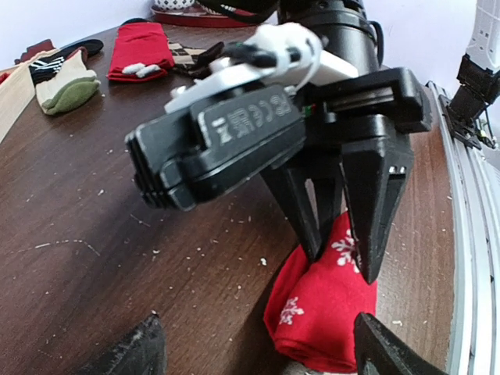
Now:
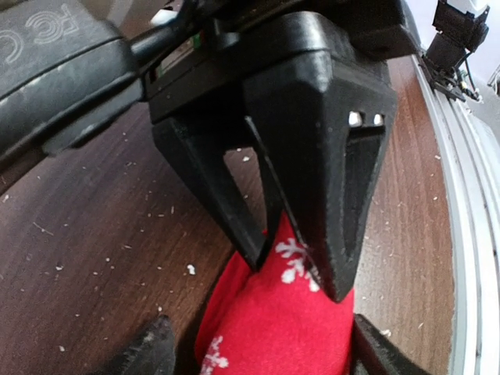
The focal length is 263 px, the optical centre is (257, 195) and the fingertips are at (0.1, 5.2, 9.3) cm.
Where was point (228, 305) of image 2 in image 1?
[294, 282]
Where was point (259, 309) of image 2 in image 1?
[322, 281]
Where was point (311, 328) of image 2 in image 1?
[354, 295]
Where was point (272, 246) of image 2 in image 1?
[328, 245]
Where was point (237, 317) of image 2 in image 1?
[308, 285]
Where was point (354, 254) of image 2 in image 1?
[380, 253]
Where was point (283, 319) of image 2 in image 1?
[337, 288]
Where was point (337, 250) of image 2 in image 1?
[373, 245]
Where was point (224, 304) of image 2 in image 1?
[288, 283]
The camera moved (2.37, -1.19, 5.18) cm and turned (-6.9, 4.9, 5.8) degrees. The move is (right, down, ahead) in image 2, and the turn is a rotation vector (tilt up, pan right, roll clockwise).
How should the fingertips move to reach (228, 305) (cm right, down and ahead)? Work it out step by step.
Match in image 1: (294, 282)
Lens distortion: small
Without the rotation = (294, 282) rotated by (6.9, -4.9, -5.8) degrees = (277, 245)
Parallax in y = 245 - 305 = -60 px
Pixels from centre = 245 - 195 = 50 px
Depth = (focal length * move down - pixels from centre * move ahead) / parallax = (263 * (-1.19) - 50 * 5.18) / (-60) = (-312.97 - 259) / (-60) = -571.97 / (-60) = 9.5 cm
Right of the camera ~ -1.1 cm
Down from the camera ~ 4.2 cm
Offset = (right, down, depth) - fingertips = (-1.1, 4.2, 9.5) - (0.1, 5.2, 9.3) = (-1.2, -1.0, 0.2) cm
Is that point where the fingertips would close? maybe
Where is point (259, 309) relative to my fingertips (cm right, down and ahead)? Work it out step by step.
Match in image 1: (322, 281)
Lens distortion: small
Without the rotation = (322, 281) rotated by (6.9, -4.9, -5.8) degrees = (303, 240)
Parallax in y = 240 - 309 = -69 px
Pixels from centre = 240 - 195 = 45 px
Depth = (focal length * move down - pixels from centre * move ahead) / parallax = (263 * (-1.19) - 45 * 5.18) / (-69) = (-312.97 - 233.1) / (-69) = -546.07 / (-69) = 7.9 cm
Right of the camera ~ 0.1 cm
Down from the camera ~ 3.7 cm
Offset = (right, down, depth) - fingertips = (0.1, 3.7, 7.9) - (0.1, 5.2, 9.3) = (0.0, -1.5, -1.4) cm
Is that point where the fingertips would close? no
